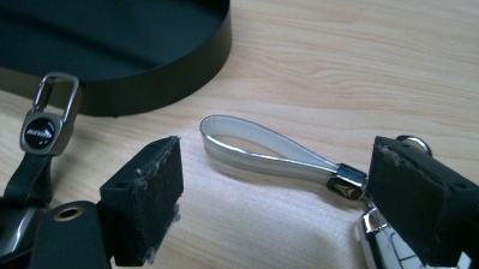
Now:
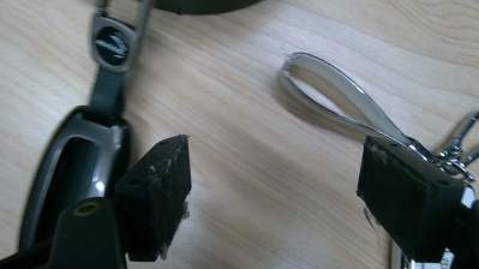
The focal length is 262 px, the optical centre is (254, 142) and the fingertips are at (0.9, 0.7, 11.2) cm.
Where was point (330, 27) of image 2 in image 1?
[244, 104]
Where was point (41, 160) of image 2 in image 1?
out of view
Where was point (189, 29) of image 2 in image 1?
[123, 126]
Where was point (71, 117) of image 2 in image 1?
out of view
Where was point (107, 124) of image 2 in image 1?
[21, 207]
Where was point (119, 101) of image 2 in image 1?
[40, 185]
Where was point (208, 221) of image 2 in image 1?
out of view
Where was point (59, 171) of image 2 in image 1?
out of view
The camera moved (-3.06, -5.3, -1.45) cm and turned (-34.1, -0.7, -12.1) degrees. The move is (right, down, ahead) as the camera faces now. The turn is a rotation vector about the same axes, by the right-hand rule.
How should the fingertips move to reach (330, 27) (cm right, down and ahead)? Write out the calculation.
In image 1: (244, 104)
Lens distortion: small
With the camera's turn undone = (244, 104) rotated by (34.1, 0.7, 12.1) degrees = (276, -97)
Shift in y = -97 - 27 = -124 px
Pixels from centre = -97 - 142 = -239 px
Depth = (focal length * move down - pixels from centre * move ahead) / shift = (262 * (-5.3) - (-239) * (-1.45)) / (-124) = (-1388.6 - 346.55) / (-124) = -1735.15 / (-124) = 14.0 cm
Right of the camera = (x - centre x) * depth / focal length = (330 - 254) * 14.0 / 262 = 4.1 cm
Down from the camera = (y - centre y) * depth / focal length = (27 - 142) * 14.0 / 262 = -6.1 cm
From the fingertips = (right, down, depth) - fingertips = (4.1, -6.1, 14.0) - (0.9, 0.7, 11.2) = (3.2, -6.8, 2.8) cm
Between the fingers? no
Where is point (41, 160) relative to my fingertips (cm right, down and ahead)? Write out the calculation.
In image 1: out of view, so can't triangulate
Depth by eye ~ 11.8 cm
Right of the camera = (x - centre x) * depth / focal length = (41 - 254) * 11.8 / 262 = -9.6 cm
Down from the camera = (y - centre y) * depth / focal length = (160 - 142) * 11.8 / 262 = 0.8 cm
From the fingertips = (right, down, depth) - fingertips = (-9.6, 0.8, 11.8) - (0.9, 0.7, 11.2) = (-10.5, 0.1, 0.6) cm
Between the fingers? no
